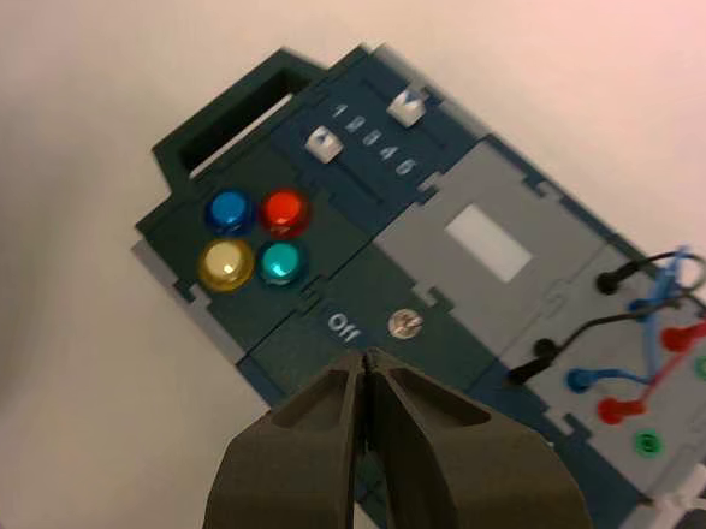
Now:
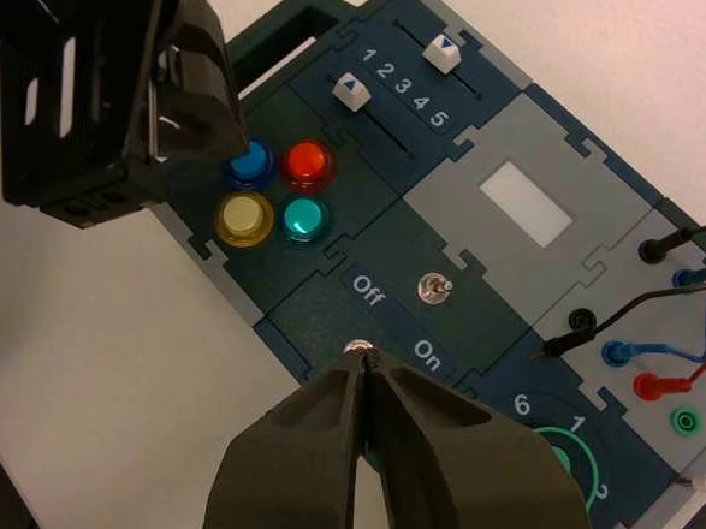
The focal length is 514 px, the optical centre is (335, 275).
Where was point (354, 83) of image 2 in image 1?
[325, 137]
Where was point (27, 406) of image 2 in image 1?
[16, 452]
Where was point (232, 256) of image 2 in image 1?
[215, 299]
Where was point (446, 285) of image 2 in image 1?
[417, 320]
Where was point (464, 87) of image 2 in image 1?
[428, 137]
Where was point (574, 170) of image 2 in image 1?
[532, 210]
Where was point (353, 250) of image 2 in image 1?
[328, 290]
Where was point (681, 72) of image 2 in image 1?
[631, 118]
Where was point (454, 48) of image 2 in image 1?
[416, 103]
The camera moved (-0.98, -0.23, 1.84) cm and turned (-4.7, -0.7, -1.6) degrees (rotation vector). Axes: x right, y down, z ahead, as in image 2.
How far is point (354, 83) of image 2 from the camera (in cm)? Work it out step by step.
Match in image 1: (325, 137)
Lens distortion: small
Corrected for the turn = (325, 137) rotated by (4.7, 0.7, 1.6) degrees = (336, 91)
Parallax in x = 336 - 354 = -18 px
Pixels from centre = 336 - 335 = 1 px
Depth = (focal length × move right - pixels from centre × move ahead) / parallax = (514 × (-0.98) - 1 × 1.84) / (-18) = (-503.72 - 1.84) / (-18) = -505.56 / (-18) = 28.1 cm
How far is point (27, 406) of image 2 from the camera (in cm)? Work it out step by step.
Match in image 1: (16, 452)
Lens distortion: small
Corrected for the turn = (16, 452) rotated by (4.7, 0.7, 1.6) degrees = (28, 396)
Parallax in y = 396 - 406 = -10 px
Pixels from centre = 396 - 275 = 121 px
Depth = (focal length × move down - pixels from centre × move ahead) / parallax = (514 × (-0.23) - 121 × 1.84) / (-10) = (-118.22 - 222.64) / (-10) = -340.86 / (-10) = 34.1 cm
